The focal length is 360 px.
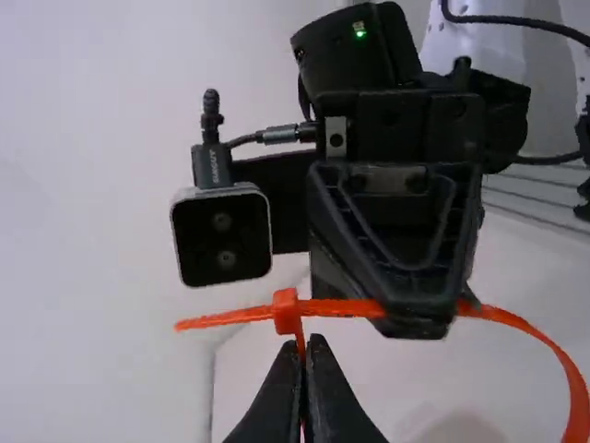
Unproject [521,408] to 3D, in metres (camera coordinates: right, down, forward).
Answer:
(0.234, 0.196, 0.381)

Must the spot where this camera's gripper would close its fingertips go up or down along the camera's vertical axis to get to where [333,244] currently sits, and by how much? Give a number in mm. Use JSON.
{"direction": "up", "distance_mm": 28}

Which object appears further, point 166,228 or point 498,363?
point 166,228

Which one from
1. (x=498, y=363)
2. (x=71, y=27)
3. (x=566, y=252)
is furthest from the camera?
(x=71, y=27)

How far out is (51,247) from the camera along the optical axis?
2.248 ft

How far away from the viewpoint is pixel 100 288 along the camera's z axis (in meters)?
0.732

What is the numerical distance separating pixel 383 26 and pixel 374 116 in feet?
0.286

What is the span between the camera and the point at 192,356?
2.775 feet

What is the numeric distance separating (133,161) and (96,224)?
0.170 m

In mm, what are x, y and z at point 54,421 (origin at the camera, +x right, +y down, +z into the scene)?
(-318, 251, 456)

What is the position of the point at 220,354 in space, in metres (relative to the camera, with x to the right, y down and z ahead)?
(-0.206, 0.325, 0.899)

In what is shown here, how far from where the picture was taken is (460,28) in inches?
9.73

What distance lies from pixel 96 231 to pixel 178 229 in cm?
80.1

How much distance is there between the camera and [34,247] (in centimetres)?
64.7

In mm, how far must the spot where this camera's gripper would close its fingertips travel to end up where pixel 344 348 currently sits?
572

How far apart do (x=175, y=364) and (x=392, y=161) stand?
0.762 m

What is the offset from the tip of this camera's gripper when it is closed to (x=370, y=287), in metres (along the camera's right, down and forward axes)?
(0.018, -0.017, 0.006)

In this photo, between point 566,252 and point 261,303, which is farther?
point 261,303

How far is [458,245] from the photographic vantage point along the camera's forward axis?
0.105m

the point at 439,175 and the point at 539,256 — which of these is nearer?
the point at 439,175

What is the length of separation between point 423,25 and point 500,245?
554 millimetres

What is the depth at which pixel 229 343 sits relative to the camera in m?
0.920

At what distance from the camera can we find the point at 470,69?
0.760ft

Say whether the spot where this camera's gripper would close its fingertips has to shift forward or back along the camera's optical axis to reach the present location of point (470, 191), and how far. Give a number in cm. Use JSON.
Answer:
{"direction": "forward", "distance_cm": 3.2}

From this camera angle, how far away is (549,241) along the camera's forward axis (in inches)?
20.96

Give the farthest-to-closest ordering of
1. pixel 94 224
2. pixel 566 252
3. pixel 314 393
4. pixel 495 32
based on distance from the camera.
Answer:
pixel 94 224, pixel 566 252, pixel 495 32, pixel 314 393

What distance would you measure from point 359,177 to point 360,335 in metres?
0.541
